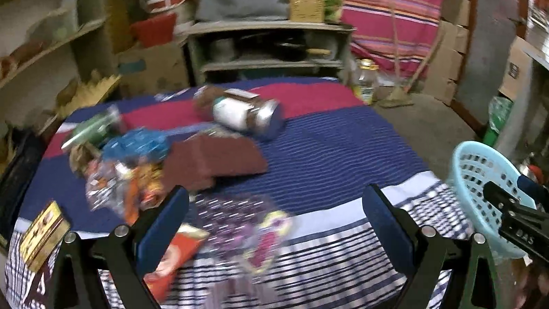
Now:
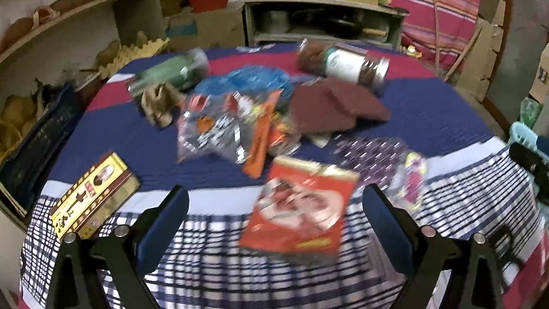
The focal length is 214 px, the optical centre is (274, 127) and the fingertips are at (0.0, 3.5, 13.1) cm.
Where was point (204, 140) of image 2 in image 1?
[101, 196]
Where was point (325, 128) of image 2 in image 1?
[187, 186]
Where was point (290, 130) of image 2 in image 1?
[158, 190]
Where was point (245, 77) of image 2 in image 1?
[127, 142]
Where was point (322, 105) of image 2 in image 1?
[187, 165]
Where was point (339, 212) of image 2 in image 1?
[173, 266]
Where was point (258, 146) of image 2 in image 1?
[133, 202]
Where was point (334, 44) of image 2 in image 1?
[228, 90]
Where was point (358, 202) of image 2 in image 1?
[207, 258]
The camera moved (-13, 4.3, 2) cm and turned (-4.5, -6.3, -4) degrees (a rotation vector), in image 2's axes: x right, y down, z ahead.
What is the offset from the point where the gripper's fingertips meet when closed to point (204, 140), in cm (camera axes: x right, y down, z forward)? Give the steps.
Same point in image 1: (101, 196)
Lens distortion: too large to triangulate
Estimated depth ≈ 19.7 cm
Right of the camera ≈ -6.7 cm
Down from the camera ≈ 1.2 cm
Offset = (right, down, depth) − fingertips = (-6.7, 1.2, 19.7) − (0.0, 3.5, 13.1) = (-6.7, -2.3, 6.6) cm
Between the fingers? no
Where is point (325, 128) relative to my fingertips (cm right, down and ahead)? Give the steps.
Same point in image 1: (187, 186)
Lens distortion: too large to triangulate
Estimated depth ≈ 20.4 cm
Right of the camera = (x − centre x) × depth ÷ focal length = (325 − 274) × 20.4 ÷ 214 = 4.9 cm
Down from the camera = (y − centre y) × depth ÷ focal length = (128 − 127) × 20.4 ÷ 214 = 0.1 cm
Offset = (right, down, depth) − fingertips = (4.9, 0.1, 20.4) − (0.0, 3.5, 13.1) = (4.9, -3.4, 7.3) cm
Between the fingers? no
